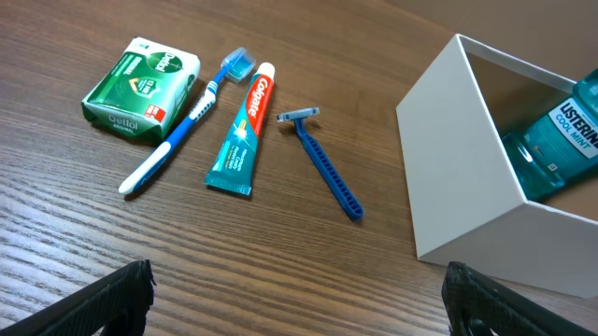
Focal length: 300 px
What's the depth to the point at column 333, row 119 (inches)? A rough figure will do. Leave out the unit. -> 12
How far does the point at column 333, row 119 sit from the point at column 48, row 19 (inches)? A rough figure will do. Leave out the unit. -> 11
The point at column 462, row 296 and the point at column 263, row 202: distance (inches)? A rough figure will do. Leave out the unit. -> 7
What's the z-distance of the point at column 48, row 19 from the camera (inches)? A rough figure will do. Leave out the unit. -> 11
